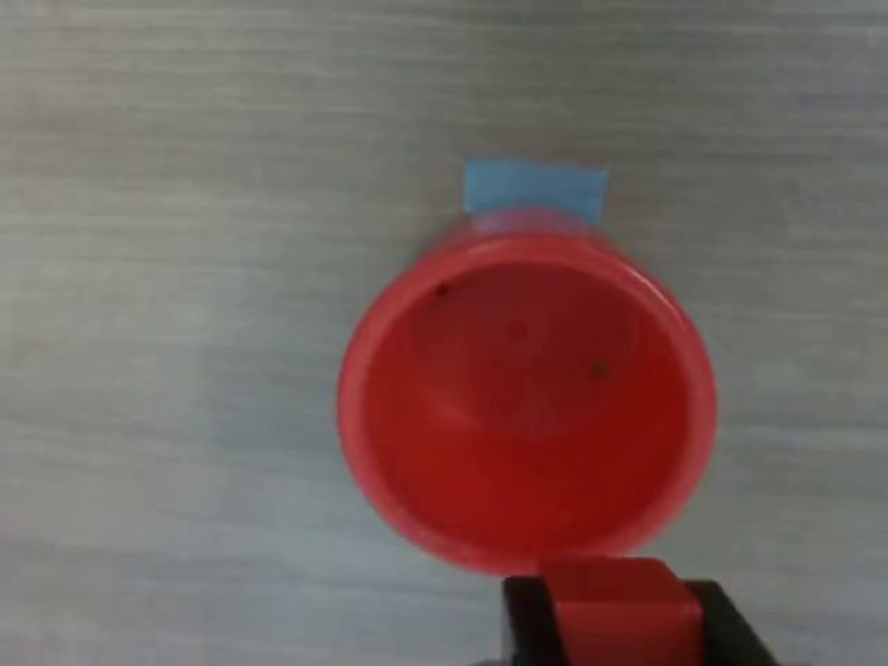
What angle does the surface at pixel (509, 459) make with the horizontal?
86°
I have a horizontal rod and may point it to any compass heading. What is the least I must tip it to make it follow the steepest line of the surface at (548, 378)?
9°
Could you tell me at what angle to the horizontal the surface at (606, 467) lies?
88°
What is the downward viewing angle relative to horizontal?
70°
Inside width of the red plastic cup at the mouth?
85 mm
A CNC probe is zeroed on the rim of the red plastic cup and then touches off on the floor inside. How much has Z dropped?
69 mm
